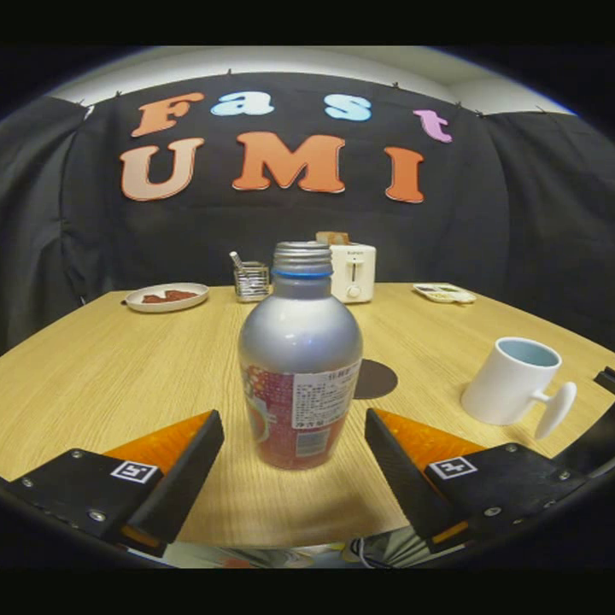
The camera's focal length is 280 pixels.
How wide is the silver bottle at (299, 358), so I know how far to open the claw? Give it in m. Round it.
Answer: Around 0.06 meters, I'd say.
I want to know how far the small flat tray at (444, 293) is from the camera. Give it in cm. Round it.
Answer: Its depth is about 59 centimeters.
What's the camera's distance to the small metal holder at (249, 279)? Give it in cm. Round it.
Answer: 57 centimeters from the camera.
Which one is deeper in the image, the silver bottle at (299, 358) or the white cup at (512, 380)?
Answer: The white cup is the farther one.
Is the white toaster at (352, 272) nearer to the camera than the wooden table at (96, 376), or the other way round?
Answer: The nearer one is the wooden table.
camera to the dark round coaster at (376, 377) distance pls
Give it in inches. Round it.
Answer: Approximately 11 inches.
